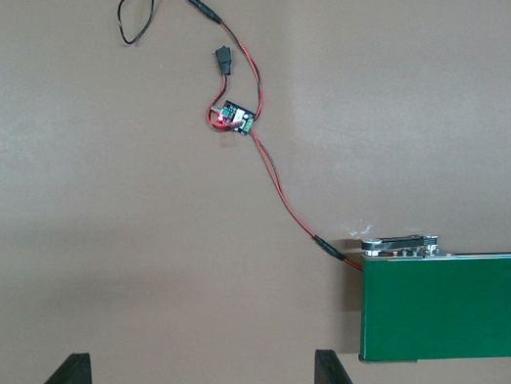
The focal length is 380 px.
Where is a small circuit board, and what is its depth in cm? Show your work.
Position in the image: (233, 115)
Endpoints: (220, 110), (251, 125)
Size in pixels = √((251 − 220)² + (125 − 110)²) = 34 px
Real size ≈ 5.0 cm
Depth = focal length × real size / size in pixels = 380 × 5.0 / 34 = 55.9 cm
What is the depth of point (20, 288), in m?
0.59
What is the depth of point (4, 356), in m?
0.60
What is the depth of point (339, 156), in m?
0.58
